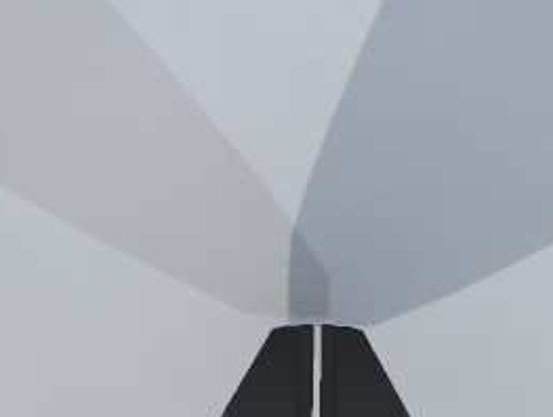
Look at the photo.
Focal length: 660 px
Measure the straight-line distance from point 78,129 to point 240,180. I need it in cm. Leave out the unit. -> 2.0
Please report the distance between the lens and point 78,129. I need it in cm. Leave out the unit. -> 8.2
Tell me the distance from the viewpoint to point 240,180. I need it in cm. Leave out the unit. -> 8.4
Which one is closer to the lens, point 356,127 or point 101,388, in this image? -> point 356,127
Is point 55,177 more than 6 centimetres from where the picture was taken? Yes or no? -> Yes.
How much distance separates the camera from point 377,348? I need it in cm. Leave out the unit. -> 10.0
